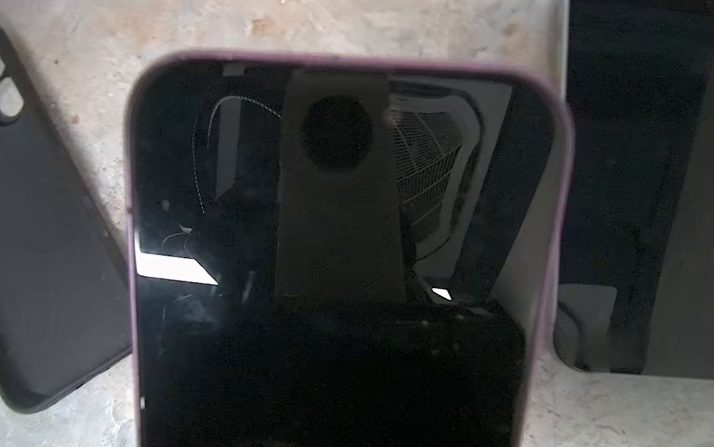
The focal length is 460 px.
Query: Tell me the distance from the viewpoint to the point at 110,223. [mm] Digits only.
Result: 181
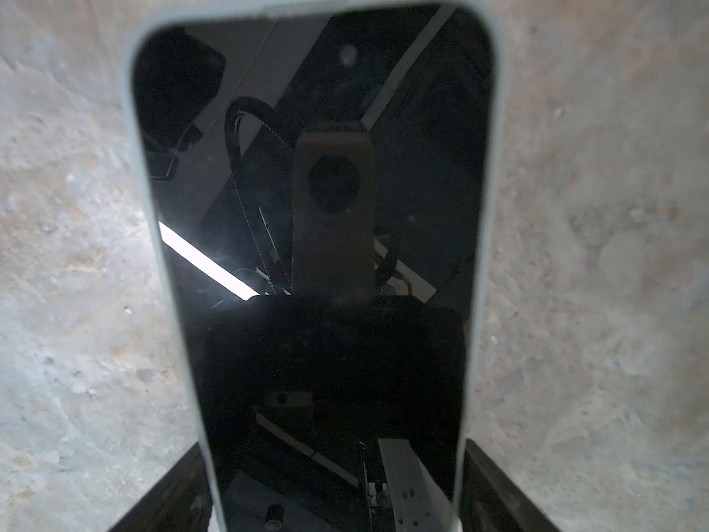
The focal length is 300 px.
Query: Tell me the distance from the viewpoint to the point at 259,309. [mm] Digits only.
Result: 77
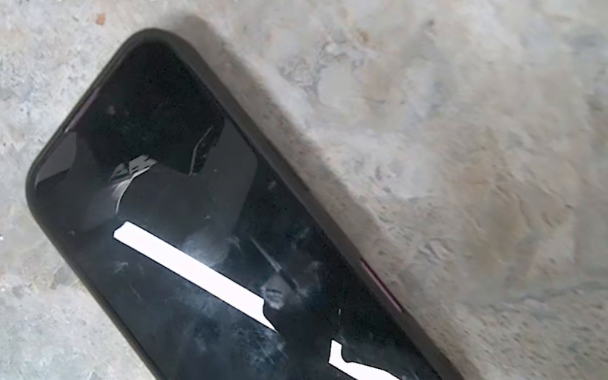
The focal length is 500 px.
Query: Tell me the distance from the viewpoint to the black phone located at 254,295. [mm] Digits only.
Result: 145
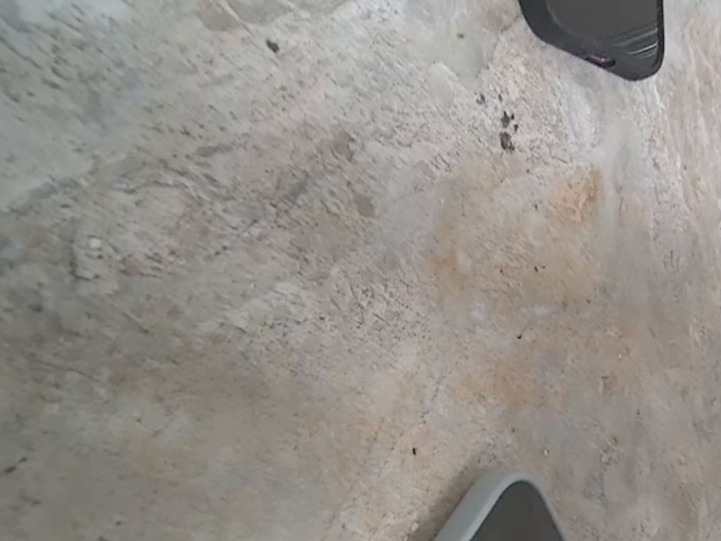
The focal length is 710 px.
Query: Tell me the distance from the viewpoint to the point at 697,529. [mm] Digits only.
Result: 257
